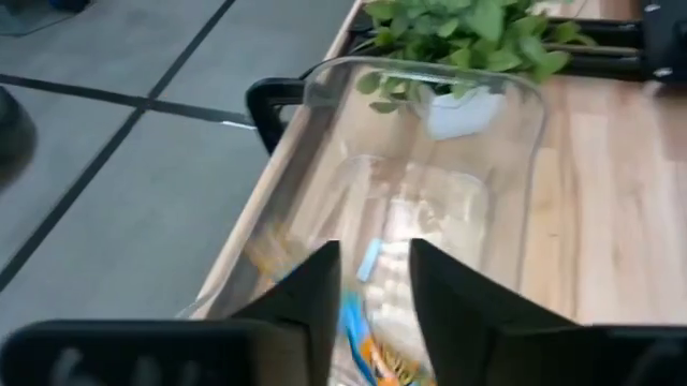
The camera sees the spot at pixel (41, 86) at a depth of 2.05m.
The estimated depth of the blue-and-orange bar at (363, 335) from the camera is 0.26m.
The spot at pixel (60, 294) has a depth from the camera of 1.27m.
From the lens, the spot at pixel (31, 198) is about 1.56m away.
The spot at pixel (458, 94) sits 0.27m from the camera.
